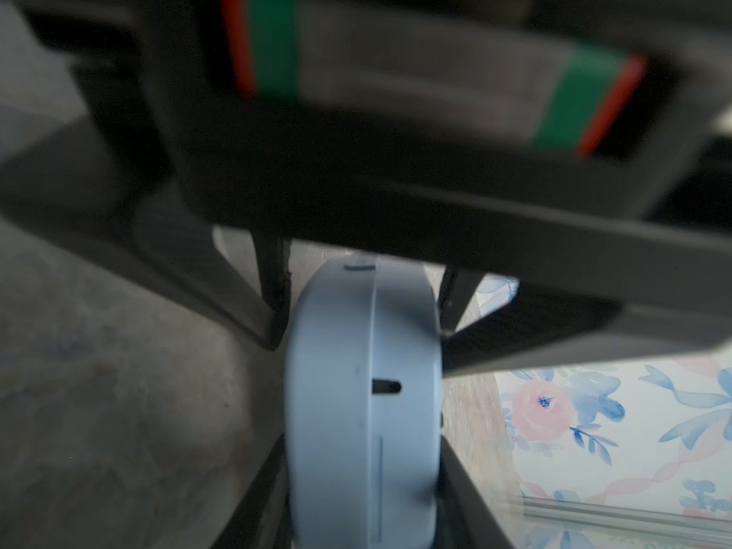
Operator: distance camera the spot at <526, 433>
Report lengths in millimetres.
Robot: About 708 millimetres from the camera.
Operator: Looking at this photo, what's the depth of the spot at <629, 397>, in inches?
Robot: That's 24.0 inches.
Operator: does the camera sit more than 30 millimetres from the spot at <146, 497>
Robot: Yes.
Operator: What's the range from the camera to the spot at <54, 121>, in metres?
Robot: Its depth is about 0.080 metres.
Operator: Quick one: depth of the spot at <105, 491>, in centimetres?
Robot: About 7.6 centimetres from the camera.
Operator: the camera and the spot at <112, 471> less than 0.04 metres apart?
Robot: No.
